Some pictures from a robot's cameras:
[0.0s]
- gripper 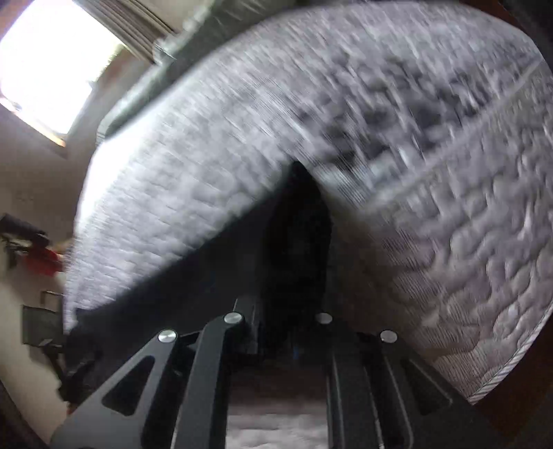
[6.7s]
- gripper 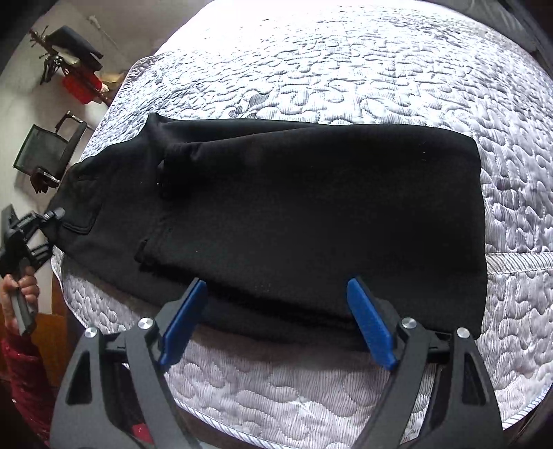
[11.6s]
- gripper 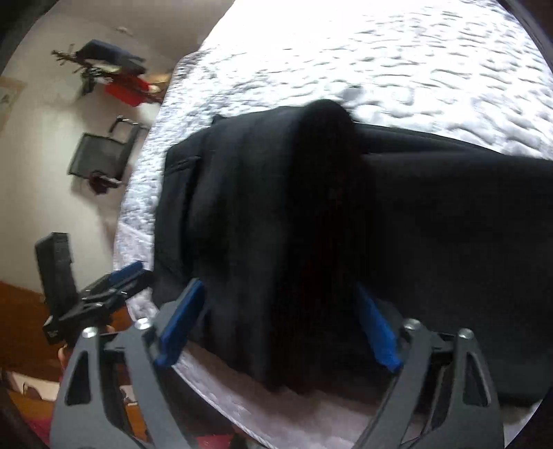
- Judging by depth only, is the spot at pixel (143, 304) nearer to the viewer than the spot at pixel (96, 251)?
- Yes.
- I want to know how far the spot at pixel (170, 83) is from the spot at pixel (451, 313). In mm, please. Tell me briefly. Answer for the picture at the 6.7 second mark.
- Around 517 millimetres, point to point.
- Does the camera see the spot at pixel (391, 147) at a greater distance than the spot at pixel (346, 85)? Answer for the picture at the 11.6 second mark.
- No.
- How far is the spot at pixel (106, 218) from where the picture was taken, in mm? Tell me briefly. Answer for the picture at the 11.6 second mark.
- Looks like 1566 millimetres.
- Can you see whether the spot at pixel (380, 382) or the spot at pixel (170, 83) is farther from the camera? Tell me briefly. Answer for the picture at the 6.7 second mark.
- I'd go with the spot at pixel (170, 83).
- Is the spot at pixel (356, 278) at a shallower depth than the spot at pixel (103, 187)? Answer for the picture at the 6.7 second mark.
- Yes.
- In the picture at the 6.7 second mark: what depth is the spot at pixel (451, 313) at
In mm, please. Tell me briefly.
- The depth is 92 millimetres.
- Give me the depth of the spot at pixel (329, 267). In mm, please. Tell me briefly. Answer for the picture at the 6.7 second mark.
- Maybe 129 millimetres.
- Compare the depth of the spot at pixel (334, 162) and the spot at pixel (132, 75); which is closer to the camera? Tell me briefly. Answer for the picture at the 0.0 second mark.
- The spot at pixel (334, 162) is closer to the camera.
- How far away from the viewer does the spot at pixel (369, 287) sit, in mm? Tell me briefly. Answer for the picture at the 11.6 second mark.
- 110 millimetres, roughly.
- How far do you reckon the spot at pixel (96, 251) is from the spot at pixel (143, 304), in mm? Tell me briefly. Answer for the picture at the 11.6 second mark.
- The distance is about 1994 millimetres.
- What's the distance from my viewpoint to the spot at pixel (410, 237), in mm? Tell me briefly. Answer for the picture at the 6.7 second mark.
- Its depth is about 117 millimetres.
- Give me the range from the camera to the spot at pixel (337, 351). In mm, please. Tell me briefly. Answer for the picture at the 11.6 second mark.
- Close to 109 millimetres.
